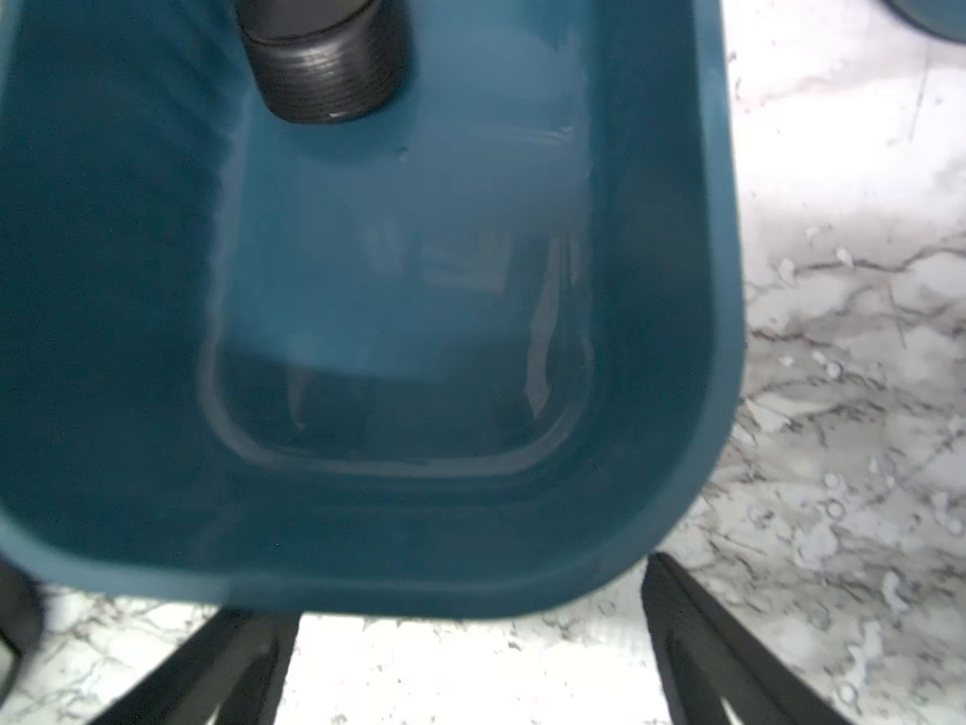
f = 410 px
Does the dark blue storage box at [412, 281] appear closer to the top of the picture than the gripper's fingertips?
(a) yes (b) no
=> (a)
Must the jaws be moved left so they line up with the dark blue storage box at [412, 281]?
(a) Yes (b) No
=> (a)
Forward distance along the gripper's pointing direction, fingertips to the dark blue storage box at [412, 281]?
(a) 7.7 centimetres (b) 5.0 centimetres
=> (a)
